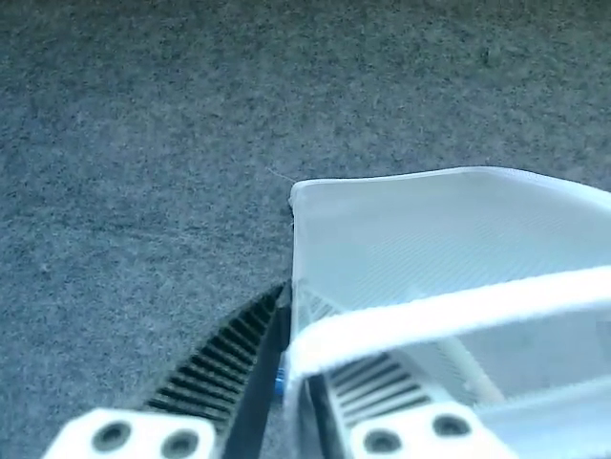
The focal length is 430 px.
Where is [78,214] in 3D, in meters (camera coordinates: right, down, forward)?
(-0.153, -0.008, 0.292)

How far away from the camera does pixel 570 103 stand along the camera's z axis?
0.297 metres

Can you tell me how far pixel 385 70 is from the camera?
31.5cm

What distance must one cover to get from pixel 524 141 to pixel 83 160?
0.993ft

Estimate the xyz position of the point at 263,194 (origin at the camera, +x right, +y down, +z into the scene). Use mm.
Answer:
(-29, -22, 297)

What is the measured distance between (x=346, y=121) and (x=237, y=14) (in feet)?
0.424

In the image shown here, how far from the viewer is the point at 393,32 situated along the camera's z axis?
0.327 meters

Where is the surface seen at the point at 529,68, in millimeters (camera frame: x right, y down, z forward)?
(159, -112, 308)

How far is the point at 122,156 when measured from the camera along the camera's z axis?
12.09 inches

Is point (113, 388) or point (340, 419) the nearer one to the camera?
point (340, 419)

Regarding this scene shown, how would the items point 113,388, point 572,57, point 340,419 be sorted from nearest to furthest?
1. point 340,419
2. point 113,388
3. point 572,57

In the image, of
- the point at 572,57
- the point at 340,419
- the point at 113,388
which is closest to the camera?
the point at 340,419

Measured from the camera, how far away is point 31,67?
1.092 ft

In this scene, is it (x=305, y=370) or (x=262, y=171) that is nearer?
(x=305, y=370)

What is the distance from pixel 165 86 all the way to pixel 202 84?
28 millimetres

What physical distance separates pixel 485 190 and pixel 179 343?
0.712 feet

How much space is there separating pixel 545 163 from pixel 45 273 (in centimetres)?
33.1

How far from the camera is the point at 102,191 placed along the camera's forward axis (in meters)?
0.298

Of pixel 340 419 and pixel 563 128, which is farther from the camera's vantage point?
pixel 563 128

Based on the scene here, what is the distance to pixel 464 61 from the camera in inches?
12.27

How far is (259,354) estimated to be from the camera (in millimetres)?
100

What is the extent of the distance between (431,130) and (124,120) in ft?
0.719

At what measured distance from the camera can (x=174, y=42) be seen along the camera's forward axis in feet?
1.100
